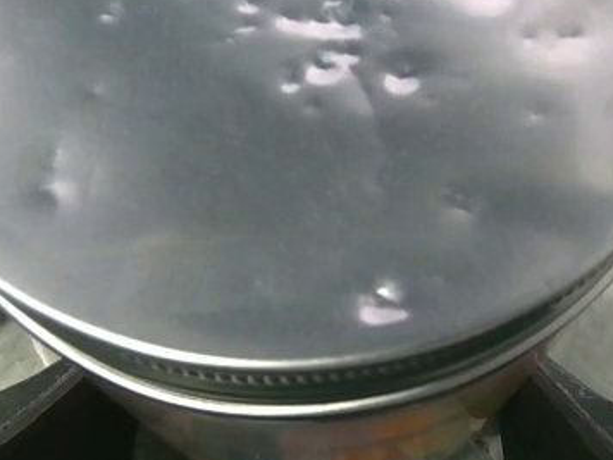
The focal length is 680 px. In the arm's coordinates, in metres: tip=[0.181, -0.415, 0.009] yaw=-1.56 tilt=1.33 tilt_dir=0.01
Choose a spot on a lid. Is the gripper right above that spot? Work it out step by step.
Lid: at (257, 111)
Where the gripper would land: (329, 349)
Gap right in the image ≈ -0.005 m
Gap up in the image ≈ -0.011 m (measured parallel to the ground, though from here the point appears above the landing spot)
Image right, in the arm's axes = (cos(yaw), sin(yaw)) = (cos(-1.56), sin(-1.56)) = (0.011, -1.000)
Image up, in the arm's axes = (-sin(yaw), cos(yaw)) = (1.000, 0.011)
Move = gap right × image right + gap up × image up = -0.005 × (0.011, -1.000) + (-0.011) × (1.000, 0.011) = (-0.011, 0.005) m
Target = tip + move = (0.181, -0.415) + (-0.011, 0.005) = (0.170, -0.410) m
Distance to move = √((-0.011)² + 0.005²) = 0.012 m
Lined up (within 0.02 m)? 0.012 < 0.02, so yes
